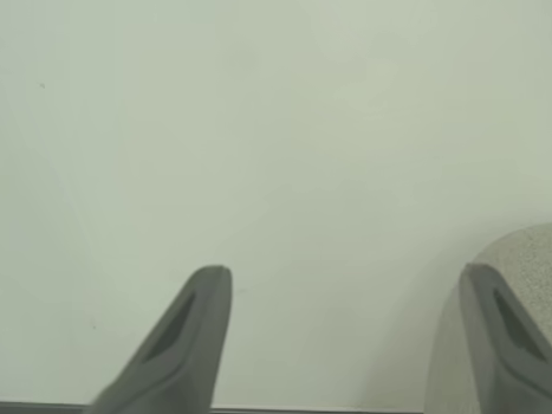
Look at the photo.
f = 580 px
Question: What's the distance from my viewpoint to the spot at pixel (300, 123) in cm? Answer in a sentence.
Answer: From the viewpoint of this photo, the spot at pixel (300, 123) is 50.1cm away.

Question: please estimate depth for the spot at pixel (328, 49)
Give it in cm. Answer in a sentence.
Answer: From the lens, the spot at pixel (328, 49) is about 47.1cm away.

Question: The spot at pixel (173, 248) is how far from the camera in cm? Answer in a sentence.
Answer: In camera coordinates, the spot at pixel (173, 248) has a depth of 57.9cm.

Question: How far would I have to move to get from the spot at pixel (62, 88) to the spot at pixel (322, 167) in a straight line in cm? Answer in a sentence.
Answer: In the real scene, the spot at pixel (62, 88) and the spot at pixel (322, 167) are separated by 23.0cm, point to point.

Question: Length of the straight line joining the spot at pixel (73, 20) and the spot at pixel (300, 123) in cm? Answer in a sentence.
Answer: The spot at pixel (73, 20) and the spot at pixel (300, 123) sit about 19.7cm from each other.

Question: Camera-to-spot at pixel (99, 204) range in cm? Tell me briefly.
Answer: The depth of the spot at pixel (99, 204) is 57.3cm.

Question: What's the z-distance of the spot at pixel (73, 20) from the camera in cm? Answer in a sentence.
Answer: From the lens, the spot at pixel (73, 20) is about 50.3cm away.

